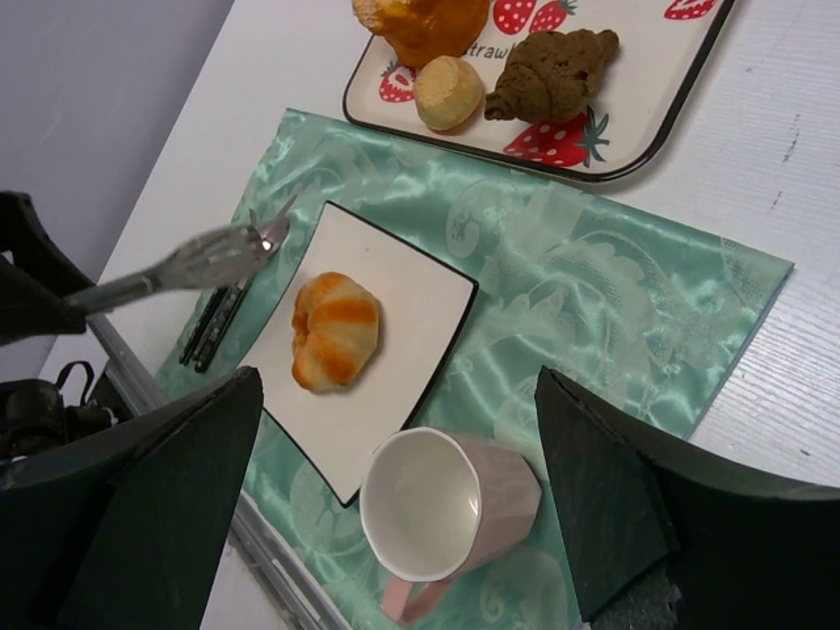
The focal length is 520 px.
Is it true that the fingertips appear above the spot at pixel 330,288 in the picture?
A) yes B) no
B
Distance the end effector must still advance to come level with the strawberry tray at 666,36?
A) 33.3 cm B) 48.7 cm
A
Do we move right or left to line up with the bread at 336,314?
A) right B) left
B
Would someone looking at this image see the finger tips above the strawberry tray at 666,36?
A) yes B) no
B
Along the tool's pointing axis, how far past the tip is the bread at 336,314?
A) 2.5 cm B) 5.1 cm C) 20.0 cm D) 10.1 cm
C
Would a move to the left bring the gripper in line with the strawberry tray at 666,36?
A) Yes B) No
B
